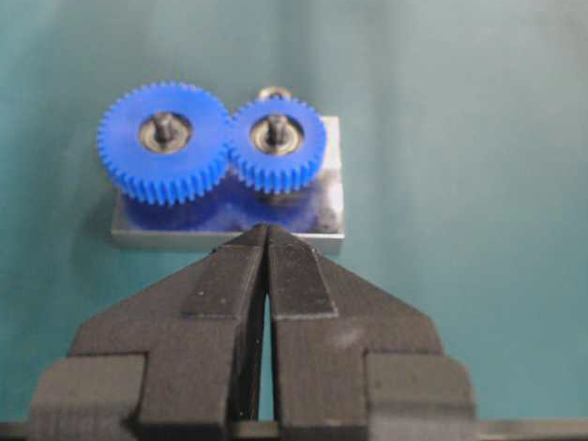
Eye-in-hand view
### How far does the camera sit from the surface at (x=8, y=48) in cm?
49.8 cm.

### Are the camera and the surface at (x=141, y=157) separated by more than 80 cm? (yes/no)
No.

### I want to know how far the surface at (x=141, y=157) is from the surface at (x=202, y=114). (in cm)
4.9 cm.

